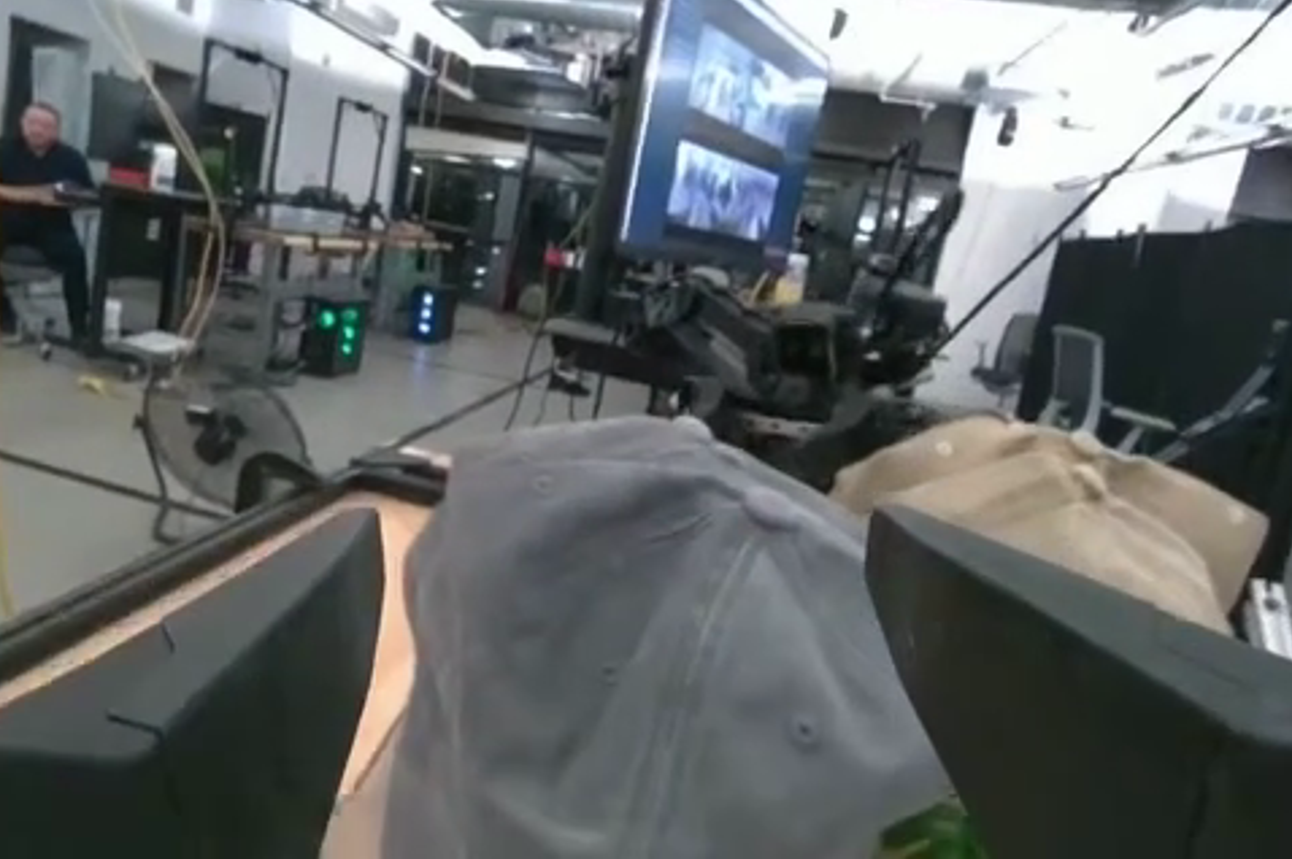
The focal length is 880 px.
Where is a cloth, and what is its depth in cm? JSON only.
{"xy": [1106, 511], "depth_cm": 37.8}
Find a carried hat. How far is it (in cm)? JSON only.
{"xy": [663, 714], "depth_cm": 22.7}
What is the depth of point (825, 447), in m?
0.56
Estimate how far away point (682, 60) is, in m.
1.24
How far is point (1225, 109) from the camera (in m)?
4.94
